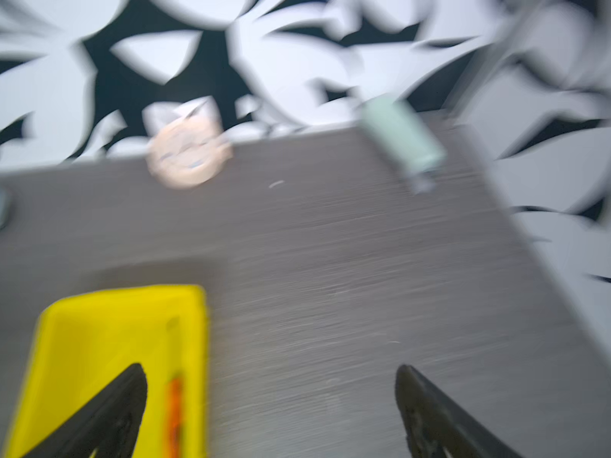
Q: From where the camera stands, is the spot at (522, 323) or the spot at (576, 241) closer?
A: spot at (522, 323)
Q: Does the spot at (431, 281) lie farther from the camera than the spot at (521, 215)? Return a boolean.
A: false
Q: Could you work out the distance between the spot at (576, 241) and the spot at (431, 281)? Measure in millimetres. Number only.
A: 261
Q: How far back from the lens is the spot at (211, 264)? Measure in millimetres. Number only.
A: 379
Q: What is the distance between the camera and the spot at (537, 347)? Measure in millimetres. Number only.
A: 374
